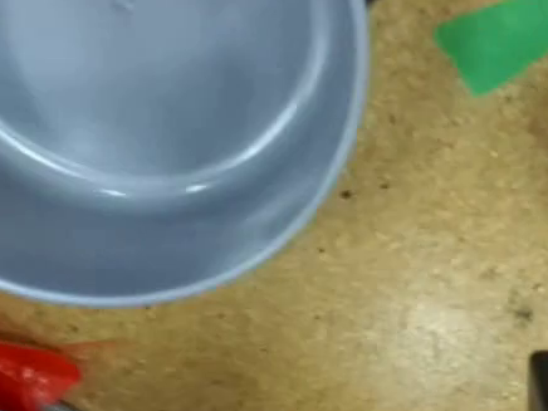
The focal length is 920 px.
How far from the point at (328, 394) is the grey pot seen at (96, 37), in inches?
5.2

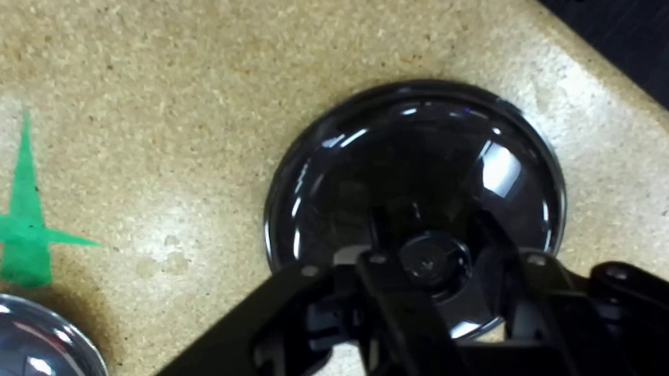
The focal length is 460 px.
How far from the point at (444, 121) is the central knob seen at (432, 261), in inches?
1.9

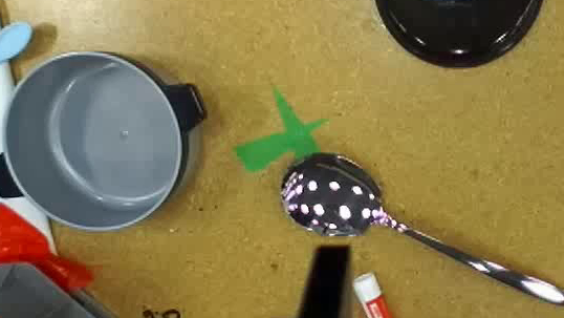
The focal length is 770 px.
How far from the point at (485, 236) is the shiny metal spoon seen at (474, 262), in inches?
1.0

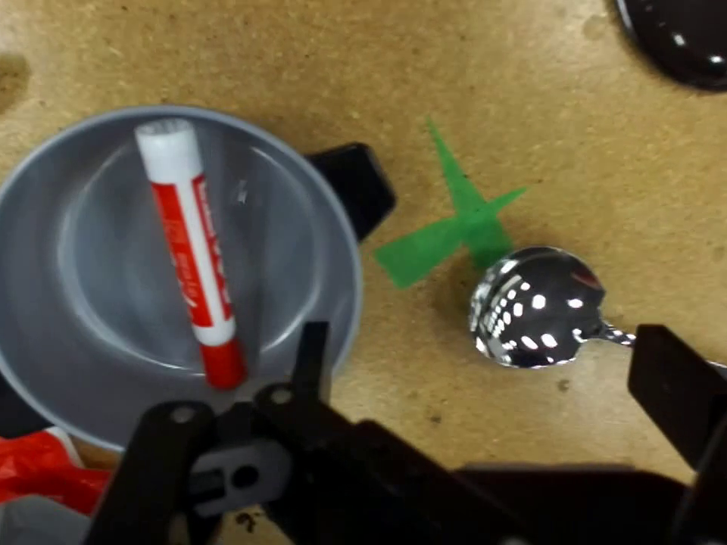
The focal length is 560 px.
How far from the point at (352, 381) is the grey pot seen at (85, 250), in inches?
5.2

